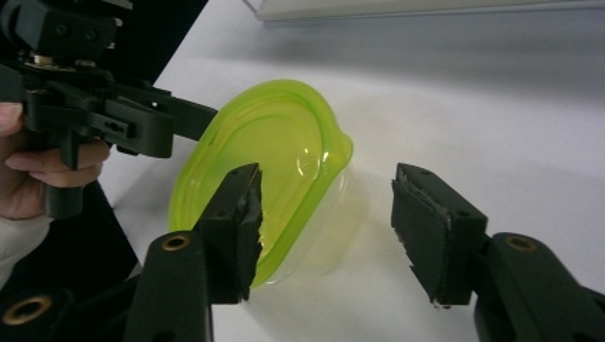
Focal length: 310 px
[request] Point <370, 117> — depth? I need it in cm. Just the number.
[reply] 19.4
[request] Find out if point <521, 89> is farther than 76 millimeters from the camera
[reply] Yes.
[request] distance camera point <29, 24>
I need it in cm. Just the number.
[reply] 17.9
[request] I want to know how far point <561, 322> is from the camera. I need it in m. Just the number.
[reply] 0.049
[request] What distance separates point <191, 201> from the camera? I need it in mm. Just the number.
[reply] 171
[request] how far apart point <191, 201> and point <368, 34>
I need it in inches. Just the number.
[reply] 6.6
